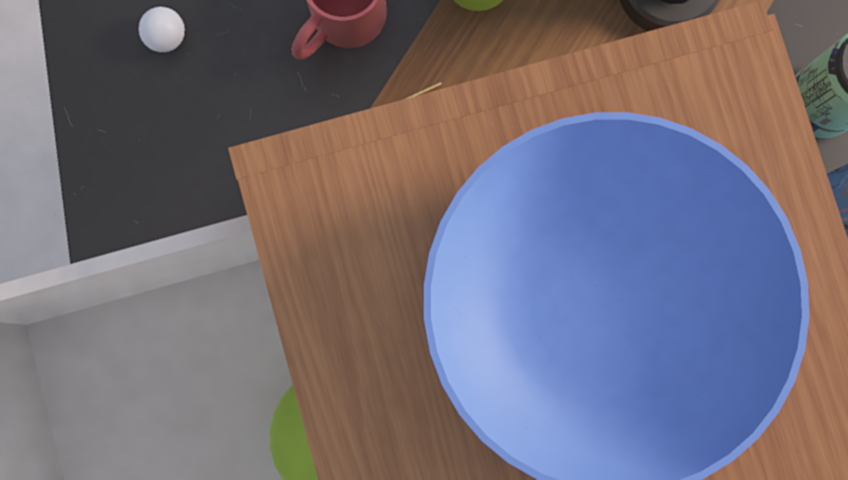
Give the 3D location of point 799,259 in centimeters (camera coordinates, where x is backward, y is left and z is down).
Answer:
(-48.5, -15.8, 0.8)

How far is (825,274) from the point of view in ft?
1.72

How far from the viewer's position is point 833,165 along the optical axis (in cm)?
104.3

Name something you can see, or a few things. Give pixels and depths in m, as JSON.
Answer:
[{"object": "ball", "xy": [161, 29], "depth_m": 1.019}, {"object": "mug", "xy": [340, 27], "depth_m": 0.993}]

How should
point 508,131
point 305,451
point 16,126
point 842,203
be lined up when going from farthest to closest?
point 16,126 > point 842,203 > point 305,451 > point 508,131

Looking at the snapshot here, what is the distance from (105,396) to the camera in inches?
26.65

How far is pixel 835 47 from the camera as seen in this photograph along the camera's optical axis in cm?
93.3

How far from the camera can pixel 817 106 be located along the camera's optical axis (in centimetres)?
97.7

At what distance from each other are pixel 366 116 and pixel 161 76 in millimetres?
572

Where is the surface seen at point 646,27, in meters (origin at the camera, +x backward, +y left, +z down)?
(-1.045, -0.202, -0.193)

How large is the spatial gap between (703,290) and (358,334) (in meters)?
0.16

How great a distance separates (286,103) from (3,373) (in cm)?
48.2

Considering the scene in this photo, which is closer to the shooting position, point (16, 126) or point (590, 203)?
point (590, 203)

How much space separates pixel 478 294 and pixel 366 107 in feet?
1.85

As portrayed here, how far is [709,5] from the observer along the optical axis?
1.02 meters

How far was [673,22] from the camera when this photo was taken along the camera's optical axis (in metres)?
1.02

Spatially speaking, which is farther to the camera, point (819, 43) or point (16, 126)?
point (16, 126)

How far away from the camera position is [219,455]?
2.208ft
